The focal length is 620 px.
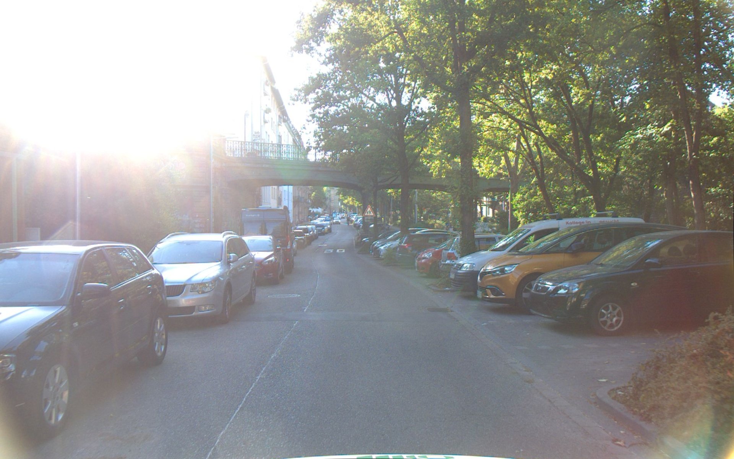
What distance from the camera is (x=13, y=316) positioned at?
15.1 feet

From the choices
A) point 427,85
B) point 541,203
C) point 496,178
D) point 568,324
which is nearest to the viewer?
point 568,324

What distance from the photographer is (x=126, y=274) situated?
6.49 metres

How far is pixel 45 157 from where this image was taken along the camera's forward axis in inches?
770

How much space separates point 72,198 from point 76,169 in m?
0.95

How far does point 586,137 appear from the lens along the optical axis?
3355cm

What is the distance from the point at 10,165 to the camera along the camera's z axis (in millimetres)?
14491

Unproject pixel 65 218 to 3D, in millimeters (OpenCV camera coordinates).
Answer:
(-9630, -211, 19322)

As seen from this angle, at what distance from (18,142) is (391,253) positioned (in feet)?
53.2

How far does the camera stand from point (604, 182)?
27.4 meters

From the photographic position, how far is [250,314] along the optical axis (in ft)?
37.9

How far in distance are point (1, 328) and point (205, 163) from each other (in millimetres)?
35932

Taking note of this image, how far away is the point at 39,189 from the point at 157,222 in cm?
428

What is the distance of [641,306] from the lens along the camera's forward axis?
29.5ft

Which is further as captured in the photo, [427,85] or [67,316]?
[427,85]

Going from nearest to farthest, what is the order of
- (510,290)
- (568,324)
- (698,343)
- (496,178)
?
(698,343) < (568,324) < (510,290) < (496,178)

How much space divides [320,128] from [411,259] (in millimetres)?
6556

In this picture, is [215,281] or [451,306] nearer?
[215,281]

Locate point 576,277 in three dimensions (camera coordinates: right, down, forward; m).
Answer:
(3.08, 0.74, 9.33)

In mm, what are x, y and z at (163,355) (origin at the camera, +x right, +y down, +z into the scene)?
(-2483, 1466, 7303)

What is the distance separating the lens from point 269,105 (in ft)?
241

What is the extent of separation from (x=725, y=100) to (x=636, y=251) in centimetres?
3184

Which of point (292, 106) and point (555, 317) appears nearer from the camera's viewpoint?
point (555, 317)
